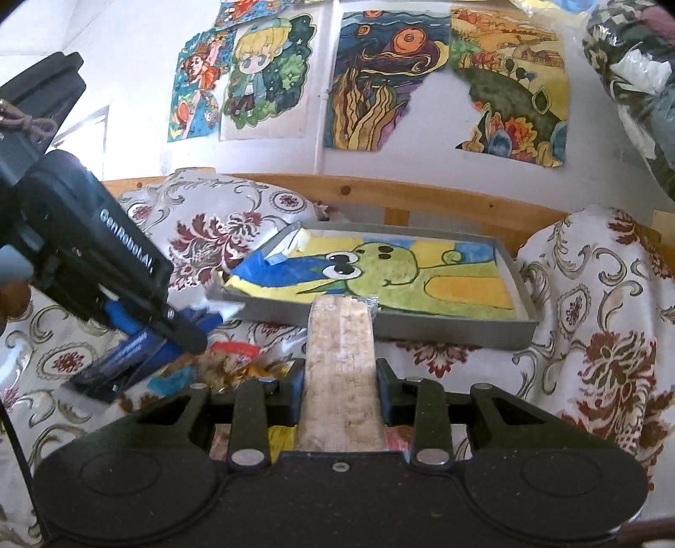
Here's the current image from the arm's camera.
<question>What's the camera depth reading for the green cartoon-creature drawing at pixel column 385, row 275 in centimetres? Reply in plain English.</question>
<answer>Looking through the camera, the green cartoon-creature drawing at pixel column 385, row 275 is about 43.2 cm away.</answer>
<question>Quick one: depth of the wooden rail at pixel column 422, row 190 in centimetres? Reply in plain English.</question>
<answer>Seen from the camera, the wooden rail at pixel column 422, row 190 lies at a depth of 55.0 cm.</answer>
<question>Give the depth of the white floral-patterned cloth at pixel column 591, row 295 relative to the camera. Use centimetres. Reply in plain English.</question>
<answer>The white floral-patterned cloth at pixel column 591, row 295 lies at roughly 26.6 cm from the camera.</answer>
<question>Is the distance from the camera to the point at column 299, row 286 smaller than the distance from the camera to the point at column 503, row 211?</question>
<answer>Yep</answer>
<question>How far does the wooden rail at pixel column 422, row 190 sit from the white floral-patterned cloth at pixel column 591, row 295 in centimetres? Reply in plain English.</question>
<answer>Between the white floral-patterned cloth at pixel column 591, row 295 and the wooden rail at pixel column 422, row 190, the distance is 36.4 cm.</answer>
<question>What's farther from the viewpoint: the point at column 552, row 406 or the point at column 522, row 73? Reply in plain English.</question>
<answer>Between the point at column 552, row 406 and the point at column 522, row 73, the one lying at greater depth is the point at column 522, row 73.</answer>
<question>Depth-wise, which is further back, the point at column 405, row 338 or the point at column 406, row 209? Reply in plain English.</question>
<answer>Looking at the point at column 405, row 338 and the point at column 406, row 209, the one further back is the point at column 406, row 209.</answer>
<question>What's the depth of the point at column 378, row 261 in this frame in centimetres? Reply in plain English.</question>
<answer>In this image, the depth of the point at column 378, row 261 is roughly 46.7 cm.</answer>
